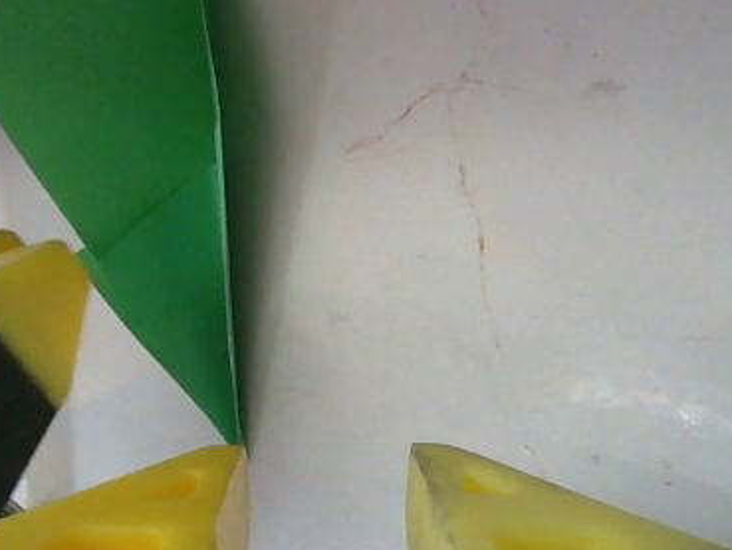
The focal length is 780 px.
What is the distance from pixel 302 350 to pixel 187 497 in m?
0.16

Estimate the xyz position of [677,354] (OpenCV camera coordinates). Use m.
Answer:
(0.057, 0.014, 0.148)

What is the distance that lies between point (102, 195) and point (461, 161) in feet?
0.36

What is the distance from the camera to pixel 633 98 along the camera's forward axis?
0.456 ft

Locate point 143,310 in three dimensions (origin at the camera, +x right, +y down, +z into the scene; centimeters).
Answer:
(-7.0, 1.1, 24.2)

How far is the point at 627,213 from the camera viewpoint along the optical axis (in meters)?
0.15

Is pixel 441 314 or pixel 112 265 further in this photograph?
pixel 112 265

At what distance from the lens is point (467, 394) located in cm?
19.1

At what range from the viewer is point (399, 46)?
17.4 centimetres

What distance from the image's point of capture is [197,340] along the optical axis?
24.9 centimetres

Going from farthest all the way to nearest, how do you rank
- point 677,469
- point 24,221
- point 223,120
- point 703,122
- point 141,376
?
point 24,221, point 141,376, point 223,120, point 677,469, point 703,122

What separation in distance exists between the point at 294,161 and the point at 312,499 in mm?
111

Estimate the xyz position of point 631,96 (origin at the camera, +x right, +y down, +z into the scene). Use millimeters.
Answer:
(47, -32, 139)

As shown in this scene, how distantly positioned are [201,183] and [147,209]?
0.71 inches

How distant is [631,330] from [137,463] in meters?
0.27

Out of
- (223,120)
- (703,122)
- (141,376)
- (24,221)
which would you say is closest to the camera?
(703,122)

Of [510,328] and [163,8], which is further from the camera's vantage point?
[163,8]

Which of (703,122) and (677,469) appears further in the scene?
(677,469)

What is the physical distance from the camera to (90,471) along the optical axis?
16.19 inches

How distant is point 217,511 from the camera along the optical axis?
0.07 meters

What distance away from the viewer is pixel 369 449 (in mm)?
225

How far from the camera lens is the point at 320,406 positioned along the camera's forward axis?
9.31 inches
